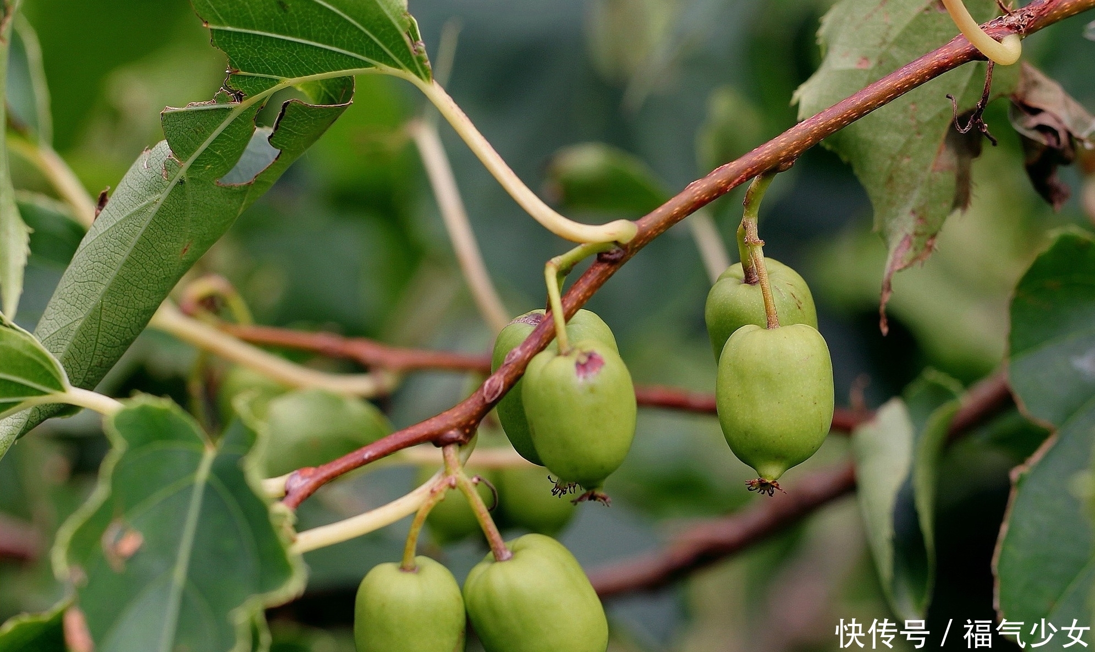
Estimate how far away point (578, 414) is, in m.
0.823
